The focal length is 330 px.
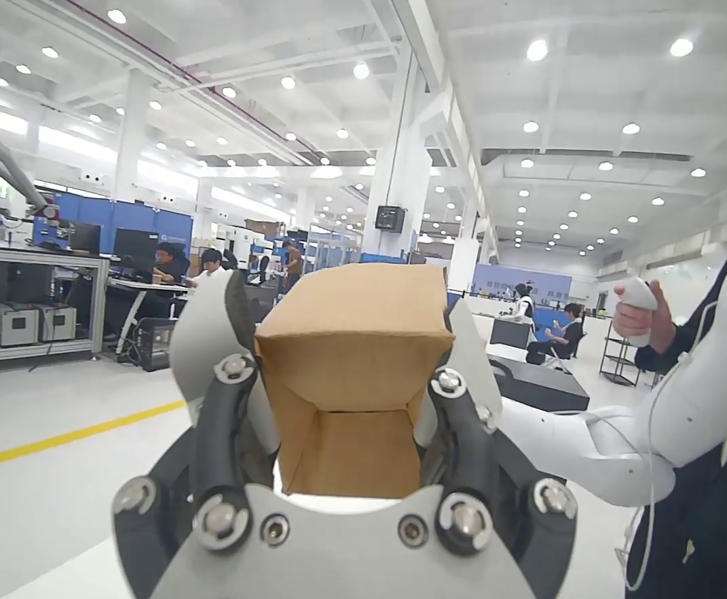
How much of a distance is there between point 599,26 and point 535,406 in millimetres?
4410

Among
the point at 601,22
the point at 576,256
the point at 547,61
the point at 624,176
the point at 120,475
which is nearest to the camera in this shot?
the point at 120,475

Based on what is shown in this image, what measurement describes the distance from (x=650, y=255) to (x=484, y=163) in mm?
4064

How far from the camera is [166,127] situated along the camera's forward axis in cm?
597.1

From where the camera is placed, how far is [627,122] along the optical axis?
458.8 cm

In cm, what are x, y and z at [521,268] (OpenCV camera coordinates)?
(346.7, -67.0, 723.0)

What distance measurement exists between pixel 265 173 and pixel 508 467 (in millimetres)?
7628

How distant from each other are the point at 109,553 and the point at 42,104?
8.220 meters

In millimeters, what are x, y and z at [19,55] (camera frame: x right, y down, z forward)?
(-5678, -4049, 4532)

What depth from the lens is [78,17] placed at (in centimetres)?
386.1

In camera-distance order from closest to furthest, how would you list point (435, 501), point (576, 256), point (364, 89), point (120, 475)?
point (435, 501), point (120, 475), point (364, 89), point (576, 256)

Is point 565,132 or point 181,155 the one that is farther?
point 181,155

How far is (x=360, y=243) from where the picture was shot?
5.849m

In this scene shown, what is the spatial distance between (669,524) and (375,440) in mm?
804

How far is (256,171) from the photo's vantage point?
6830 millimetres

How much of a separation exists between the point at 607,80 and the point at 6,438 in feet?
21.340

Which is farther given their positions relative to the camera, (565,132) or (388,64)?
(565,132)

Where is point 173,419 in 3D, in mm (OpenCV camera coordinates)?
(-1222, 773, 1987)

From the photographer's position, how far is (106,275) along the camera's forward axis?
2577mm

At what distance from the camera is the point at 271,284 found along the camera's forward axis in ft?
16.488

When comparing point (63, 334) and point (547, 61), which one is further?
point (547, 61)

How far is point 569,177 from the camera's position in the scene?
6.119 metres

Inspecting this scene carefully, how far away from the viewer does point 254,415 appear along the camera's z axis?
90 mm
